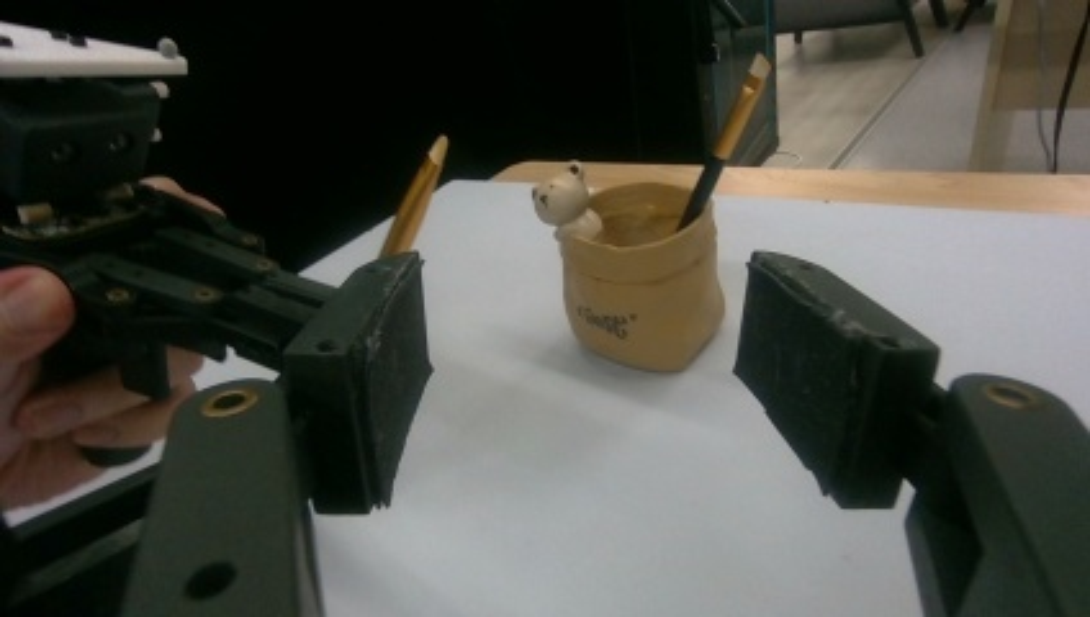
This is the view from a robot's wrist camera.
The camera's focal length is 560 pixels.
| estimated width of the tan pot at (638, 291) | 7.7 cm. |
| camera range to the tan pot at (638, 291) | 26.0 cm. |
